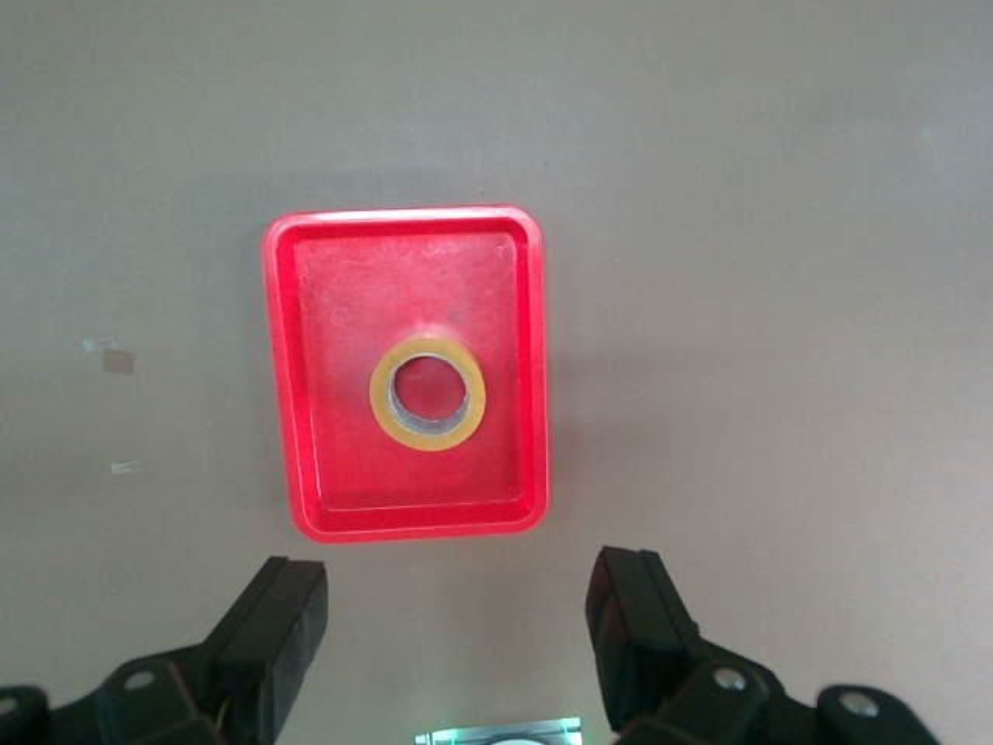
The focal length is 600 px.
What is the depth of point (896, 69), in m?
0.583
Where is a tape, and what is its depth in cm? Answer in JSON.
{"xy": [427, 441], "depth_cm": 59.3}
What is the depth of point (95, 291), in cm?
58.7
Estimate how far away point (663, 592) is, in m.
0.208
